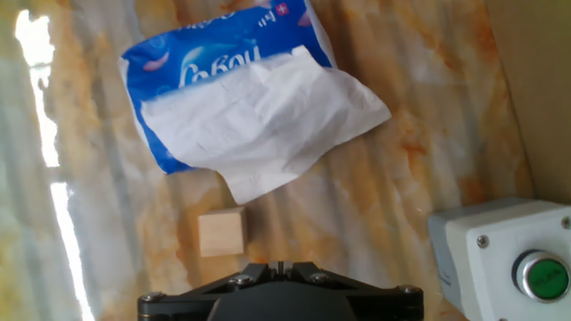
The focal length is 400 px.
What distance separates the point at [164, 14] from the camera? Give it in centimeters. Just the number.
32.0

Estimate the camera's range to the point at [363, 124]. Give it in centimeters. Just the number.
29.7

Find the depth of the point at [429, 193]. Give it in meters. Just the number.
0.319

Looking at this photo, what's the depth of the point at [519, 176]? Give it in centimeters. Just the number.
31.9

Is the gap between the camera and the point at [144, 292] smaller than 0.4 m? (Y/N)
Y

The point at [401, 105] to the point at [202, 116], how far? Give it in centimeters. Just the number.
15.7

